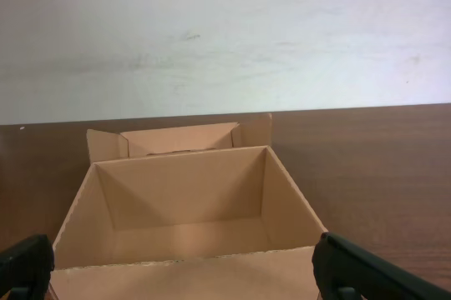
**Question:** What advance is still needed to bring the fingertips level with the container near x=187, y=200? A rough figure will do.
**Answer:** Around 19 cm

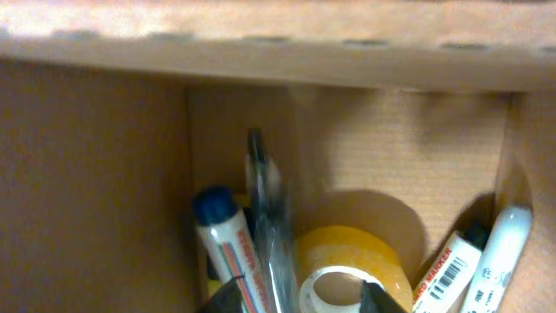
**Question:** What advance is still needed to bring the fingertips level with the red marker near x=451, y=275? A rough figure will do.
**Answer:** Around 3 cm

